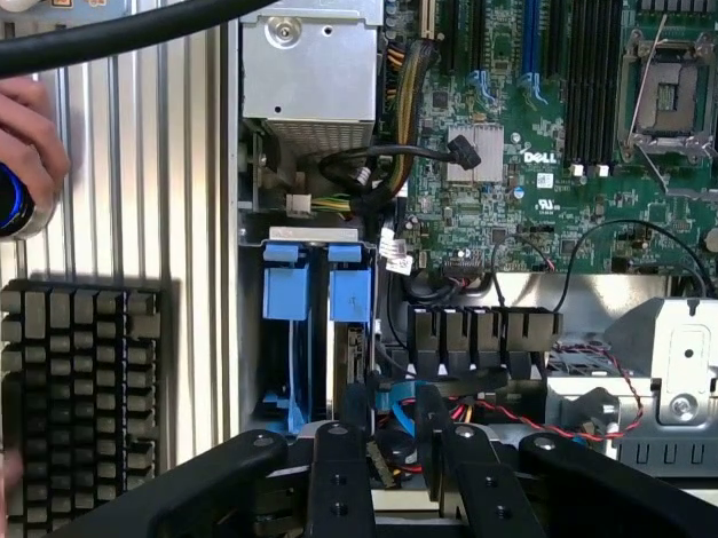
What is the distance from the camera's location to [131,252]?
382 millimetres

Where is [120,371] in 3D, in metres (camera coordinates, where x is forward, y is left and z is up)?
(0.354, 0.190, -0.082)

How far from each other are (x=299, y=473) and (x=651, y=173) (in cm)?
35.8

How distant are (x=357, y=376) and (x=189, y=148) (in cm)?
24.8

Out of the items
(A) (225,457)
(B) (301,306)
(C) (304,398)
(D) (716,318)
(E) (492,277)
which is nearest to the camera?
(A) (225,457)

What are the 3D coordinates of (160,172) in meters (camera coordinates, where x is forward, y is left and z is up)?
(0.374, 0.166, 0.081)

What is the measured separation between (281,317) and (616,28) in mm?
347

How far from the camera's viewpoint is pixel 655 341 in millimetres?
297

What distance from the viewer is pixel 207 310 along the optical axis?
38.2 cm

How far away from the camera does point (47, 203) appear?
13.91 inches

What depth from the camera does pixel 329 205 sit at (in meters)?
0.290

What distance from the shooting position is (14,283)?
1.175ft

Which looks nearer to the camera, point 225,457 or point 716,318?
point 225,457

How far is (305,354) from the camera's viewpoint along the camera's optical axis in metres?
0.271

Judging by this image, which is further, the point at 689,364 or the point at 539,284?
the point at 539,284

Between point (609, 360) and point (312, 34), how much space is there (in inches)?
11.76

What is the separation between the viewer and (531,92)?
35.7cm

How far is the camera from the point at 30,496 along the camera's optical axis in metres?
0.362

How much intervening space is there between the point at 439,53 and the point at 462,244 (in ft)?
0.498

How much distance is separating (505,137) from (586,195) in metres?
0.083

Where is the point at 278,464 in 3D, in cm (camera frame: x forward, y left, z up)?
(9.9, 1.8, -4.3)

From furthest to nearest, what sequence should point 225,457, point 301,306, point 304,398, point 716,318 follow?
point 716,318 → point 304,398 → point 301,306 → point 225,457

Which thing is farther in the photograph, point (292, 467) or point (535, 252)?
point (535, 252)
